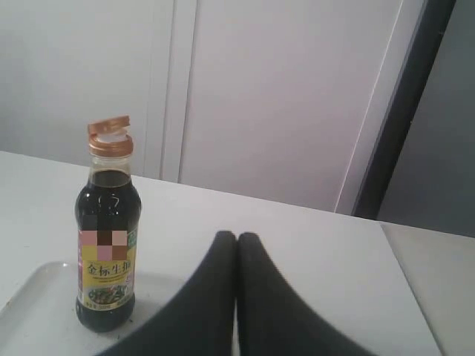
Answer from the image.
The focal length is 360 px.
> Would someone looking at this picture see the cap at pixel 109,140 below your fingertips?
No
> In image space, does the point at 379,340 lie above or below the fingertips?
Below
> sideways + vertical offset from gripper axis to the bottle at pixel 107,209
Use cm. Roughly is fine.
Left: 12 centimetres, down: 10 centimetres
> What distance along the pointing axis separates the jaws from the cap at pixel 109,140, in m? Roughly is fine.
0.23 metres
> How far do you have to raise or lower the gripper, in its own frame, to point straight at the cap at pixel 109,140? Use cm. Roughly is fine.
Down: 3 centimetres
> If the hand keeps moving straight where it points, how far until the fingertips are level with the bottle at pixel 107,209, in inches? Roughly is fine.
9 inches
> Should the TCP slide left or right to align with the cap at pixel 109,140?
Left
